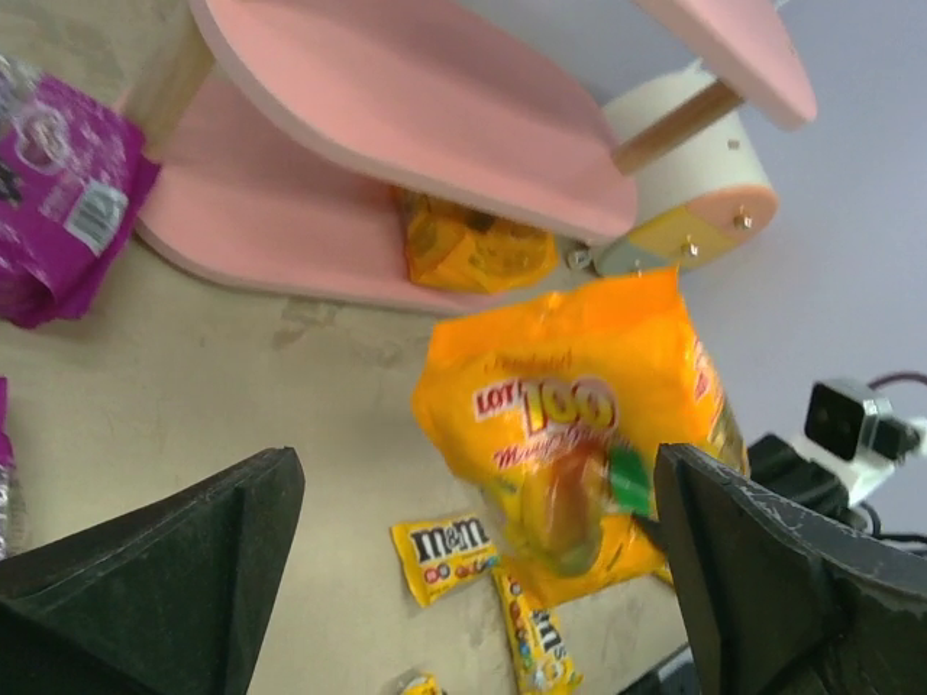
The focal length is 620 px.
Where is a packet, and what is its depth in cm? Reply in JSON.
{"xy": [568, 380], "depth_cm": 27.3}
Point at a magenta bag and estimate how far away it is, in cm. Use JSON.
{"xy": [22, 174], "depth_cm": 33.8}
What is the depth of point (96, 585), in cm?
7.5
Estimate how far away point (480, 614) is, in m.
0.524
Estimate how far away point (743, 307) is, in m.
0.856
